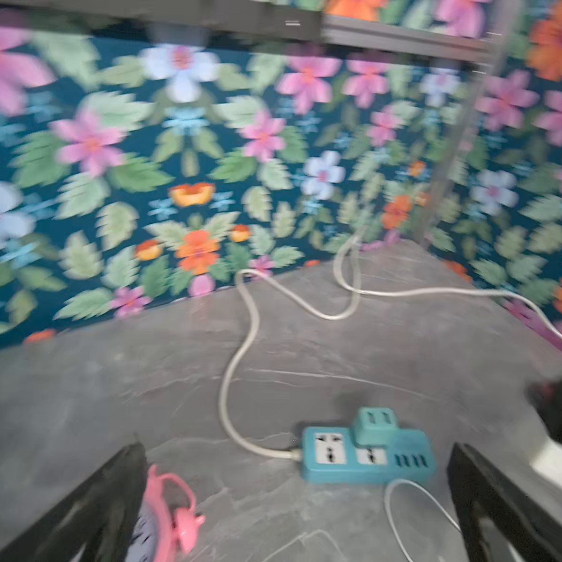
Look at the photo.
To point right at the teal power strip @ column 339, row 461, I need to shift 4.1 centimeters to the right and 25.1 centimeters down.
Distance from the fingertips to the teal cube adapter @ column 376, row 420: 29.8 centimeters.
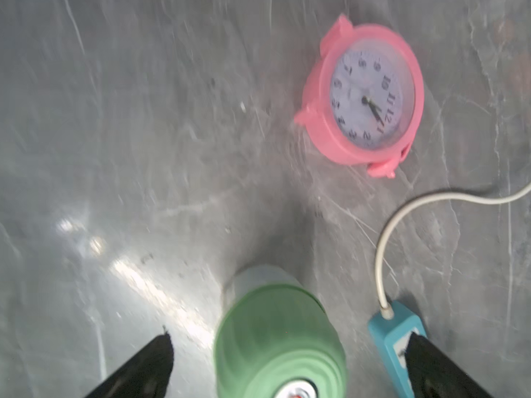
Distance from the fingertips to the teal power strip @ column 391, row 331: 20.7 centimeters.
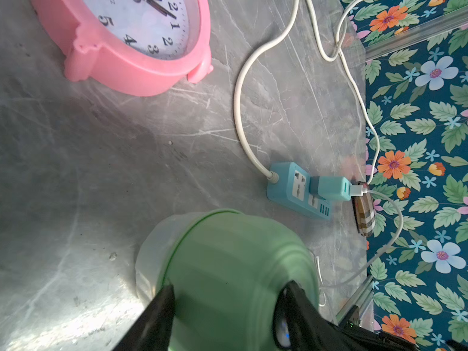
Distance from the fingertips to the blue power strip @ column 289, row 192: 18.2 centimeters.
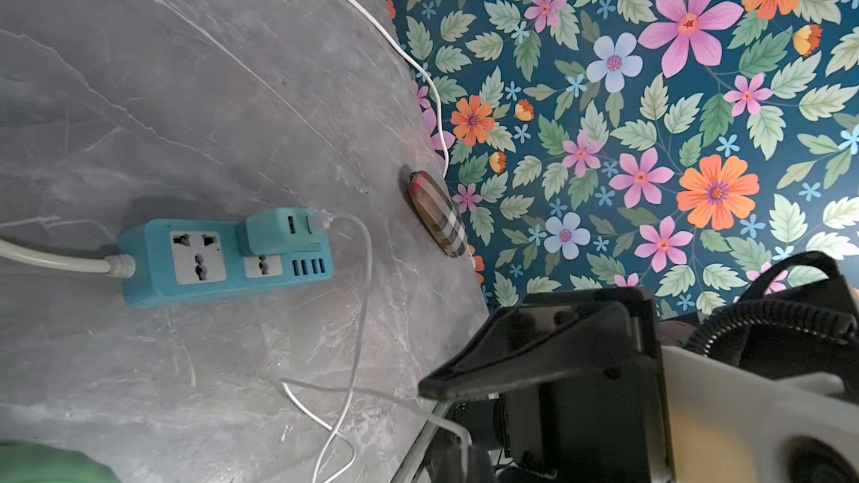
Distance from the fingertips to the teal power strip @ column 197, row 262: 26.4 centimeters.
